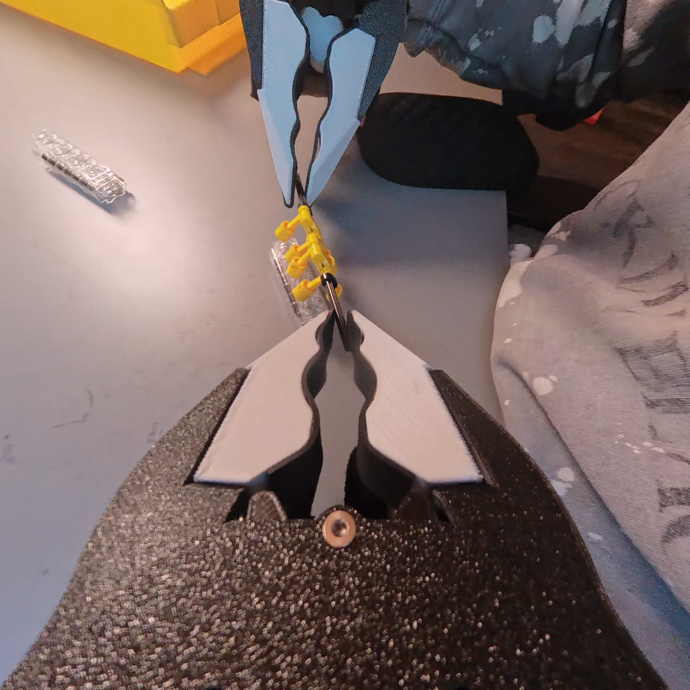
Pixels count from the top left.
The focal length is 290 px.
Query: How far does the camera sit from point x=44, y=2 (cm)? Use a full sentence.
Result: Relative to the camera, point x=44, y=2 sits at a depth of 28.3 cm.
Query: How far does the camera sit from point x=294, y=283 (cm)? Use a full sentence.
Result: Relative to the camera, point x=294, y=283 sits at a depth of 20.2 cm.
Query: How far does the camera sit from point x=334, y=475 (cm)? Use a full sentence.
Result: Relative to the camera, point x=334, y=475 sits at a depth of 16.4 cm.
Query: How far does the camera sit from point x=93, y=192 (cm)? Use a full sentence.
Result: Relative to the camera, point x=93, y=192 sits at a depth of 21.1 cm.
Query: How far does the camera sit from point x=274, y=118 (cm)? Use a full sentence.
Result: Relative to the camera, point x=274, y=118 sits at a depth of 18.2 cm.
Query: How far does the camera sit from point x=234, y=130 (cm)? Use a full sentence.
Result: Relative to the camera, point x=234, y=130 sits at a depth of 27.4 cm.
